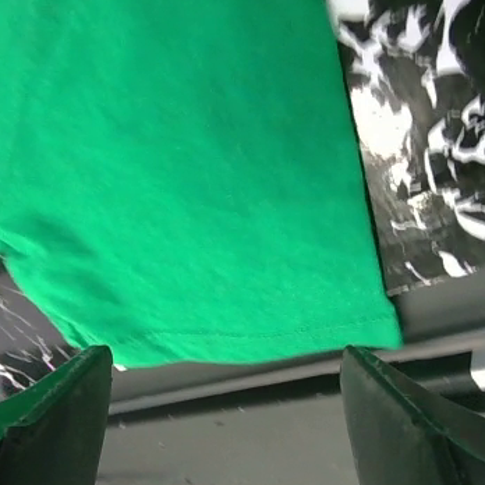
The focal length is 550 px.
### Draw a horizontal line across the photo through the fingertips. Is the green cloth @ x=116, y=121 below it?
no

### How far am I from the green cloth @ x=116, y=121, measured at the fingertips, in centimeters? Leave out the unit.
8.7

